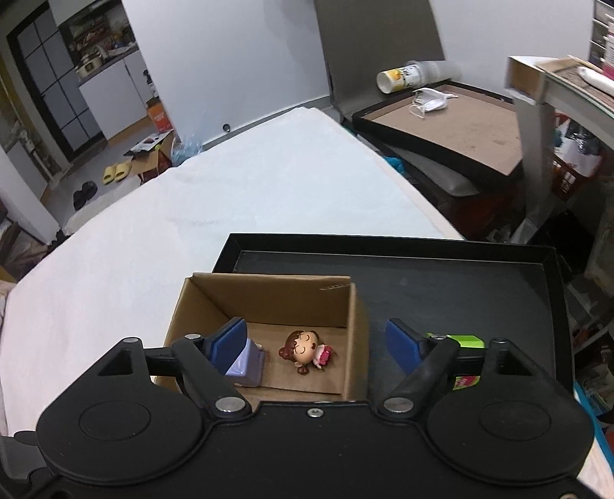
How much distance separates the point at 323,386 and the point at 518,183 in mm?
403

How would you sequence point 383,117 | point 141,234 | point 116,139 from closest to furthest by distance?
point 141,234 < point 383,117 < point 116,139

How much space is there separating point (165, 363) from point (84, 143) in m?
3.46

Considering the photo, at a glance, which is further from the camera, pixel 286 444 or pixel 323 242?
pixel 323 242

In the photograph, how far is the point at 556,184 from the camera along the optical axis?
34.6 centimetres

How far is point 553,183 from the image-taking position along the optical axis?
1.149 ft

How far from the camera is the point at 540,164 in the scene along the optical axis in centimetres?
27.0

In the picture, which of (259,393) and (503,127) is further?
(503,127)

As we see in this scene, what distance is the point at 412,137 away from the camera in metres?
0.44

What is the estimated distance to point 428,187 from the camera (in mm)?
444

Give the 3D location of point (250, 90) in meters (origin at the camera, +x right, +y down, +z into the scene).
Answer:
(-0.339, -0.854, 1.293)

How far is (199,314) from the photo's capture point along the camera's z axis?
24.5cm

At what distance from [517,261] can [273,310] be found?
27.9 cm

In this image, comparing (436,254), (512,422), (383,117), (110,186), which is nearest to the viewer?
(512,422)

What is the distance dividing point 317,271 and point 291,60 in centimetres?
139.9

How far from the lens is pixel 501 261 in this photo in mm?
281

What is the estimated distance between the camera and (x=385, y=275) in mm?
306

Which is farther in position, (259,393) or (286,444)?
(259,393)

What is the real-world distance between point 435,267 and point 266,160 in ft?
1.14

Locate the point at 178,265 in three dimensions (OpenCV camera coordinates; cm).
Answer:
(-19.9, 1.7, 38.2)

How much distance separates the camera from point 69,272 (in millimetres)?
433

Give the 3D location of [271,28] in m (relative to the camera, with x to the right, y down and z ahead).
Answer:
(-0.216, -1.121, 1.086)

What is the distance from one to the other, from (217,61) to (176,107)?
0.31 m
